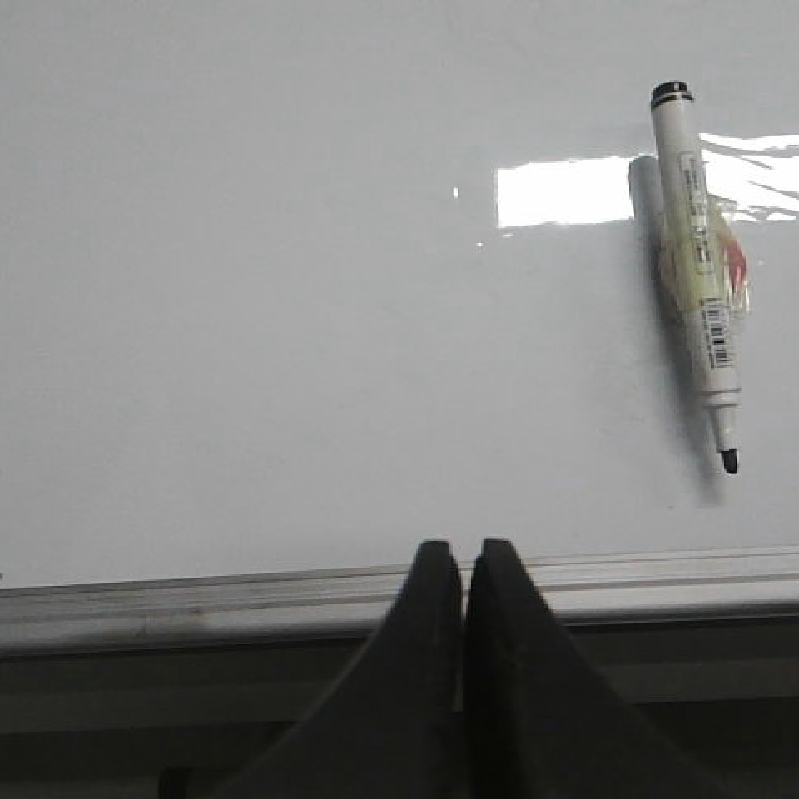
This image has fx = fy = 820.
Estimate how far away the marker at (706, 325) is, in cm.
28.2
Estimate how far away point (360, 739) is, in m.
0.068
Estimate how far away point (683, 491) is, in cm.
27.8
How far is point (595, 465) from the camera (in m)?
0.281
